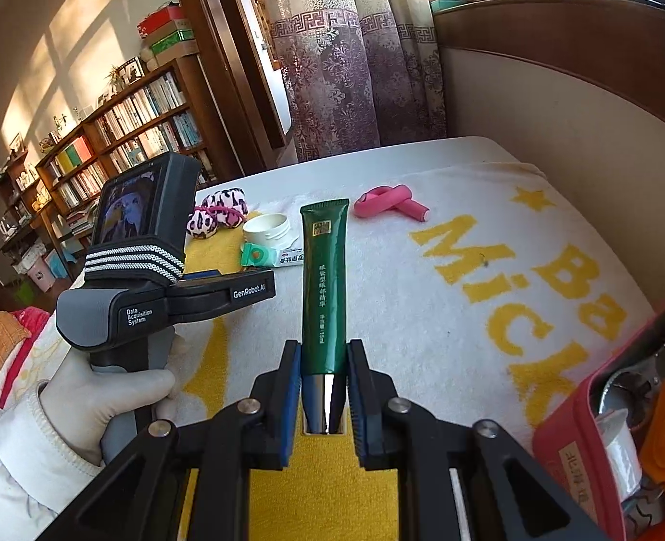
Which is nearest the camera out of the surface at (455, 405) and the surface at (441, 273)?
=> the surface at (455, 405)
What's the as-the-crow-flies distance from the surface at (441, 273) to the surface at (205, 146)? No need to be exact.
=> around 159cm
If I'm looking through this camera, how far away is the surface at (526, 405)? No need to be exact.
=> around 13cm
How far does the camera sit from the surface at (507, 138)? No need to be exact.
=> around 47cm
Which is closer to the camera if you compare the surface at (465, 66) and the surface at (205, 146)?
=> the surface at (465, 66)
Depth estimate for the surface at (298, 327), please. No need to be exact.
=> around 23cm
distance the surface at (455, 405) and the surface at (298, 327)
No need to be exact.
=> around 13cm
